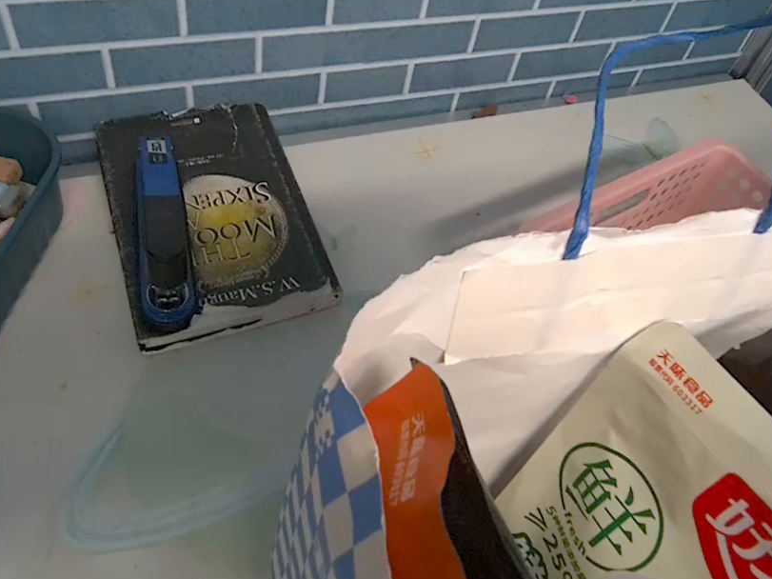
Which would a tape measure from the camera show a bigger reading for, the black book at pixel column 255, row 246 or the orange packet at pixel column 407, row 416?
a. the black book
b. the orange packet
a
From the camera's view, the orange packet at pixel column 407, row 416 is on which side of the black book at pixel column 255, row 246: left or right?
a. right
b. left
a
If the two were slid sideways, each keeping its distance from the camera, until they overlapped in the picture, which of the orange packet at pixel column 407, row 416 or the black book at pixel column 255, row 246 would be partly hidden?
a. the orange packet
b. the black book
b
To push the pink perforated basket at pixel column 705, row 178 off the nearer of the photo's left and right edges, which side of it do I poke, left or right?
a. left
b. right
a
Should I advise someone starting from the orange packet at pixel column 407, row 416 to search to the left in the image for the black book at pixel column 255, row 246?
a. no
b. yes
b
